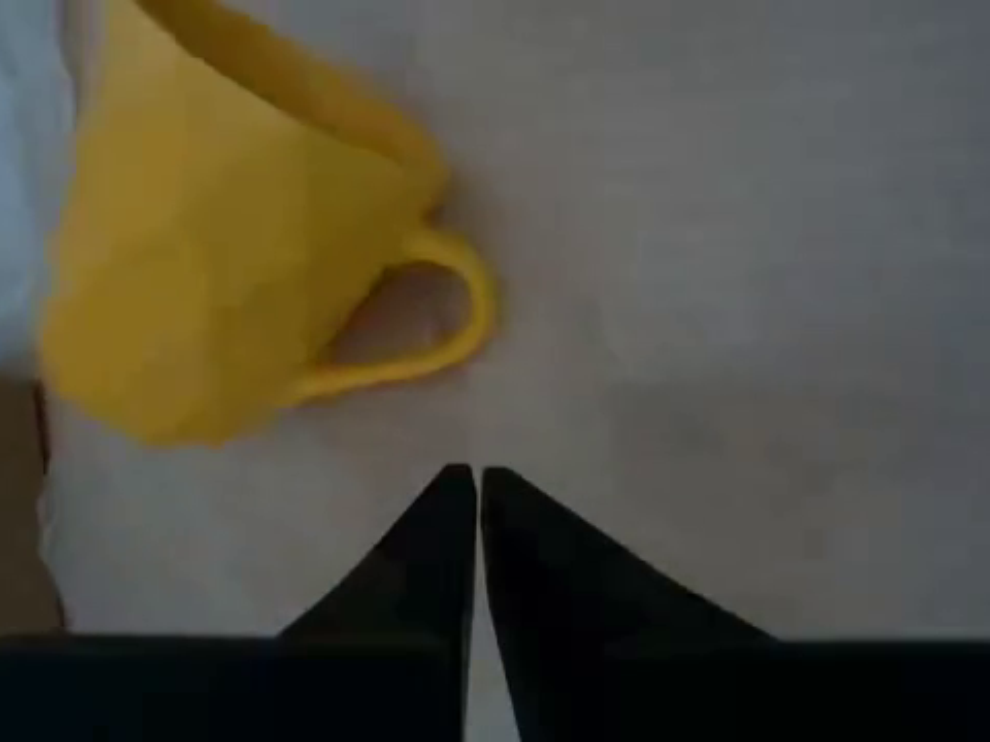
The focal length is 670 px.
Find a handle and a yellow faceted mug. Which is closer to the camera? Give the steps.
Handle: at (440, 248), depth ≈ 18.2 cm
Yellow faceted mug: at (256, 178), depth ≈ 15.2 cm
Compare the depths: 15.2 < 18.2
Closer: yellow faceted mug
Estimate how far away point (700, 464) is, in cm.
17.0
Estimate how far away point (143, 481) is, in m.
0.271
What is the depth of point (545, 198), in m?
0.189
